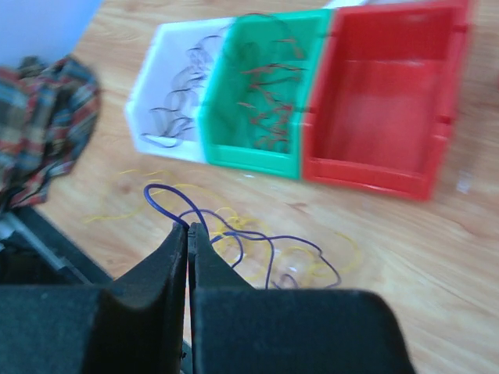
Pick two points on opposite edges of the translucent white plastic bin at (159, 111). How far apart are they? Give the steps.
True span ≈ 18.5 cm
Edges: (160, 155), (188, 21)
Span in pixels = √((188 - 160)² + (155 - 21)²) = 137 px
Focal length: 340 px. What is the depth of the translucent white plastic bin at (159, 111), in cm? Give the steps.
Distance = focal length × true span / span in pixels = 340 × 18.5 / 137 = 45.9 cm
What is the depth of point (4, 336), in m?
0.03
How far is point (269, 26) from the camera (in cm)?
39.7
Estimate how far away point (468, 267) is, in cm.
29.8
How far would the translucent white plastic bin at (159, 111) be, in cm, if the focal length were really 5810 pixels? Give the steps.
Distance = focal length × true span / span in pixels = 5810 × 18.5 / 137 = 784.6 cm
